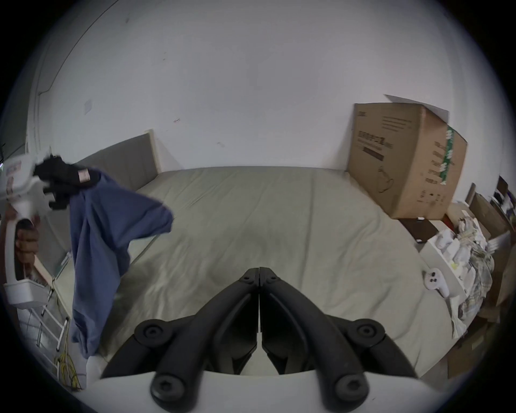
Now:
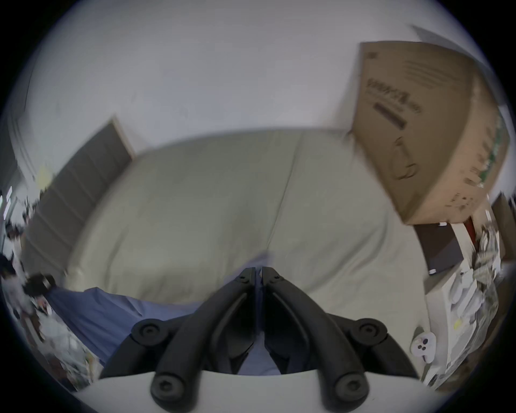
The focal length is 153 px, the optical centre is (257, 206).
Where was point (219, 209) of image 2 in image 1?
[267, 208]
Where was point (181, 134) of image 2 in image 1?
[212, 161]
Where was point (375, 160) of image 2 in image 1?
[365, 185]
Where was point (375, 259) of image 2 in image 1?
[377, 234]
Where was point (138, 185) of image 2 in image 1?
[175, 191]
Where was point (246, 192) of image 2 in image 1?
[284, 200]
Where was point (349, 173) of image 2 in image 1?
[349, 193]
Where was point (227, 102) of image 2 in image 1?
[258, 141]
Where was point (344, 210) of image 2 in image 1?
[350, 210]
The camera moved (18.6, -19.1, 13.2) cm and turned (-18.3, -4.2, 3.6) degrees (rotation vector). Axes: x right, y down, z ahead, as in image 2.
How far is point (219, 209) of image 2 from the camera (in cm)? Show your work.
Match in image 1: (267, 208)
Lens distortion: small
With the camera's turn undone = (267, 208) rotated by (18.3, 4.2, -3.6) degrees = (278, 156)
Parallax in x = 278 - 219 = 59 px
Pixels from centre = 278 - 257 = 21 px
Depth = (focal length * move right - pixels from centre * move ahead) / parallax = (153 * 18.6 - 21 * 13.2) / 59 = (2845.8 - 277.2) / 59 = 2568.6 / 59 = 43.5 cm
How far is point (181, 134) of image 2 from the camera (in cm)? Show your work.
Match in image 1: (212, 161)
Lens distortion: too large to triangulate
Depth: about 81.4 cm
